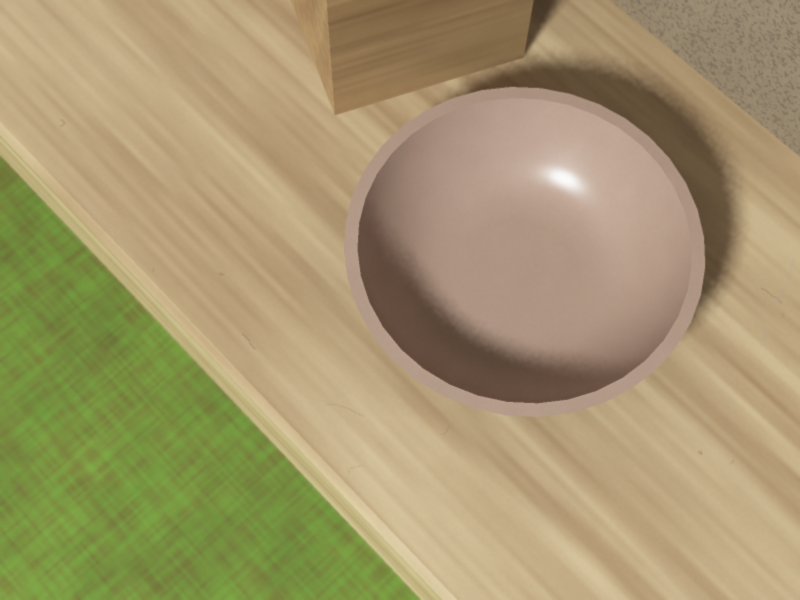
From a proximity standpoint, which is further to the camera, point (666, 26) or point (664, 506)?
point (666, 26)

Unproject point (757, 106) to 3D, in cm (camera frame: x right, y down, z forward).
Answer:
(8.9, -4.8, 33.8)

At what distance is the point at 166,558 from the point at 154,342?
163mm

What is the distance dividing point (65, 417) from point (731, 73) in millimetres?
747

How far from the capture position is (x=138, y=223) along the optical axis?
33.1 centimetres

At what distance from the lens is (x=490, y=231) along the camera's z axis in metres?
0.33

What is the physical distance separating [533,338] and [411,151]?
0.05m

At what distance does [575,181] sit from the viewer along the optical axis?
1.073 feet

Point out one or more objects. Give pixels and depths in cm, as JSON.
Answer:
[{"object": "bowl", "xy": [524, 251], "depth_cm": 32.4}]

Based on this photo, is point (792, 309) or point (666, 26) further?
point (666, 26)

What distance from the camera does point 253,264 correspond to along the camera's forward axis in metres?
0.33

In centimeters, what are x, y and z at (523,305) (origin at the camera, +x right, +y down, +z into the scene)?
(2.9, 0.1, 31.9)

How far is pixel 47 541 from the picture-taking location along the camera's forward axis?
959 mm

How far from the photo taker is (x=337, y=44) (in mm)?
313

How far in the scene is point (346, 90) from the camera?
13.12 inches

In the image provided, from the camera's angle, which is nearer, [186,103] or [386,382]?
[386,382]

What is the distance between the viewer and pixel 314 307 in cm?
32.3

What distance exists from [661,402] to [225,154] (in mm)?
122
